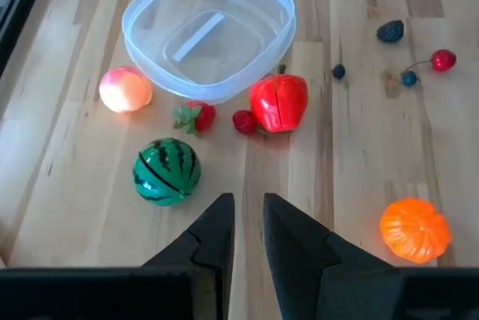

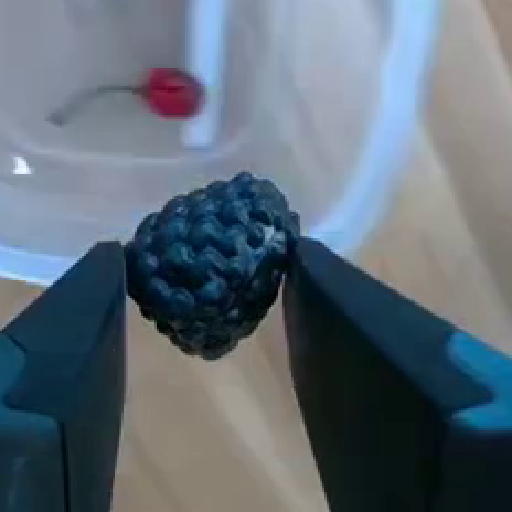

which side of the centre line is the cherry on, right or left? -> Left.
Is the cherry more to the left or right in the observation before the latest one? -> Right.
